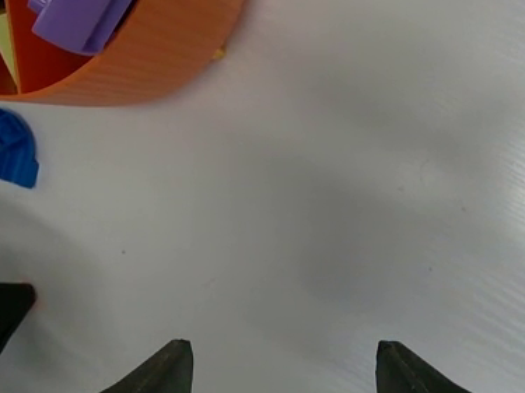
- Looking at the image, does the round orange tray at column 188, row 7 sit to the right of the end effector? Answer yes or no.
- No.
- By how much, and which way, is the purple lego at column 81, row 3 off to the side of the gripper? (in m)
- Left: 0.060 m.
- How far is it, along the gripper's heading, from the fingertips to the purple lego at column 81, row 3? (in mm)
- Approx. 88 mm.
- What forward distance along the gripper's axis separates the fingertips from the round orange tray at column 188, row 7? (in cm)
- Approx. 13.0 cm.
